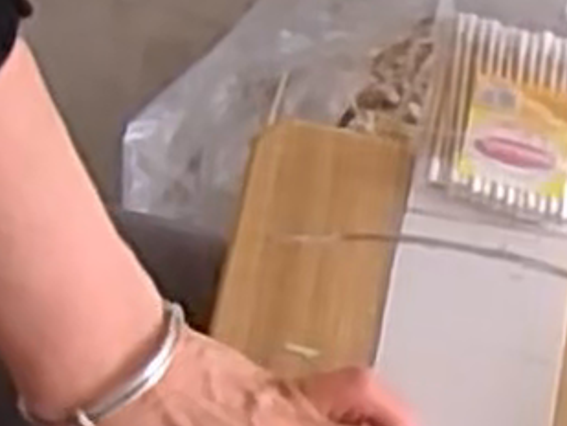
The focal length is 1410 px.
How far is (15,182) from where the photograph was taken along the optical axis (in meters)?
0.396

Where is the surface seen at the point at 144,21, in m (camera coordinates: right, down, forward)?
(-0.105, -0.145, 1.055)

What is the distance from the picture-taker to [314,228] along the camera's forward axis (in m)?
0.499

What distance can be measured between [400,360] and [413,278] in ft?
0.096

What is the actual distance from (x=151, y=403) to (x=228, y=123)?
0.502 meters

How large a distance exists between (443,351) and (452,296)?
20 millimetres

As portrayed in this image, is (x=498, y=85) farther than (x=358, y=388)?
Yes

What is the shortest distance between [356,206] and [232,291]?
0.174 feet

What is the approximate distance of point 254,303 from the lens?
492 mm

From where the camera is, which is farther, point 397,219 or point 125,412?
point 397,219

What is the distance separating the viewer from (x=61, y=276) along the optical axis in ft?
1.326

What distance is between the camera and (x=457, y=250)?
49.6 cm

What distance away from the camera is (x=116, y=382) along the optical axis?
1.375 feet

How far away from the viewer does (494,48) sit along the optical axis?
51.3cm

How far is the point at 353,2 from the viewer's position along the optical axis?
3.043 feet

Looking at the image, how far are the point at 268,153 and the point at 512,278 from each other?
0.315 ft

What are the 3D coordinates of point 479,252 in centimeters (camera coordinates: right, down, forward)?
(6.8, 1.4, 49.6)

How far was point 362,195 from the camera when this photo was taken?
0.499 metres

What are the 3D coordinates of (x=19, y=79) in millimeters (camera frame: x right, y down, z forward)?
(-77, -38, 404)

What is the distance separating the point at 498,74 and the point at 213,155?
418 mm
